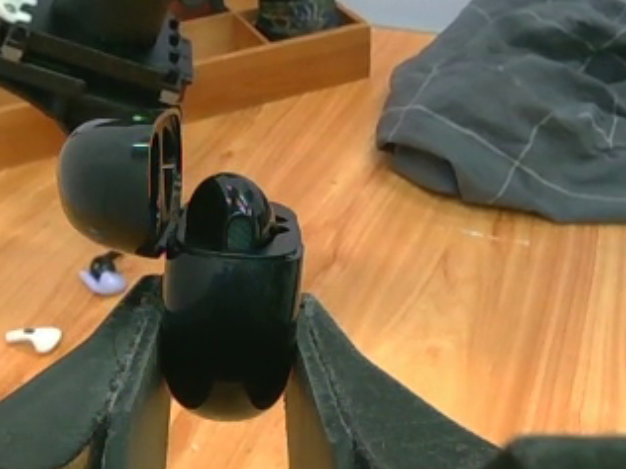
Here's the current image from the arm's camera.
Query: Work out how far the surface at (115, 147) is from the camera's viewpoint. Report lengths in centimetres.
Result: 10.5 centimetres.
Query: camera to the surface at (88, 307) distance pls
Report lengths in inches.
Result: 17.6 inches.
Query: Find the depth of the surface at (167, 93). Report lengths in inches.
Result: 15.1 inches.
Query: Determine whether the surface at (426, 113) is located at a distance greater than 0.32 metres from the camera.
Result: Yes.
